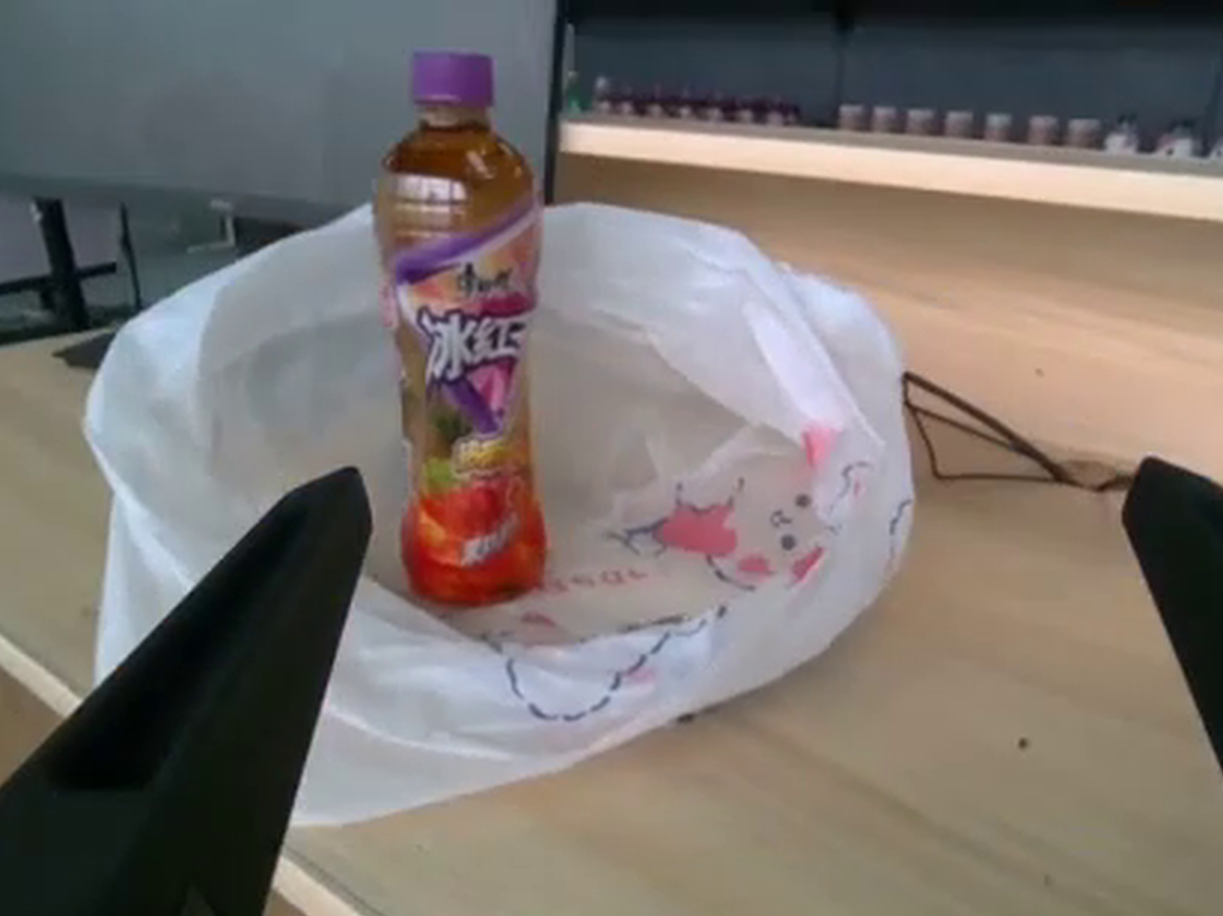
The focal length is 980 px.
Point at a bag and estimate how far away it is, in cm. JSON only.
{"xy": [745, 328], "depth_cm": 46.4}
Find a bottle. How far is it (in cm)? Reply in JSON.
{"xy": [462, 355], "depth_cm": 37.3}
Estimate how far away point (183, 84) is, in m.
0.687
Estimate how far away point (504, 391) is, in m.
0.388
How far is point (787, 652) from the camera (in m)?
0.356
